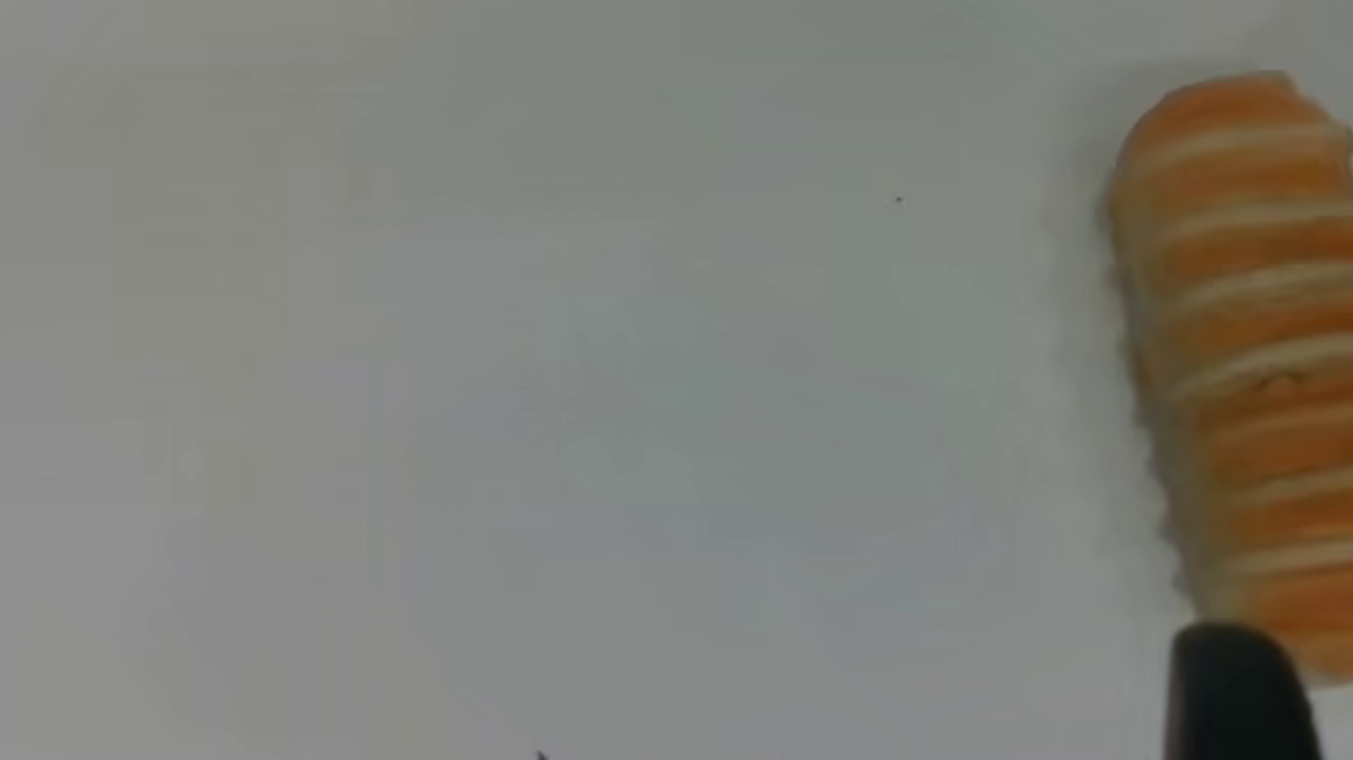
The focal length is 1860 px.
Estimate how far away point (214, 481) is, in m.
0.464
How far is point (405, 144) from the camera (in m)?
0.489
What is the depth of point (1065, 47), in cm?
49.5
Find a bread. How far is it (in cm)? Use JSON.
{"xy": [1281, 384], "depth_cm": 42.5}
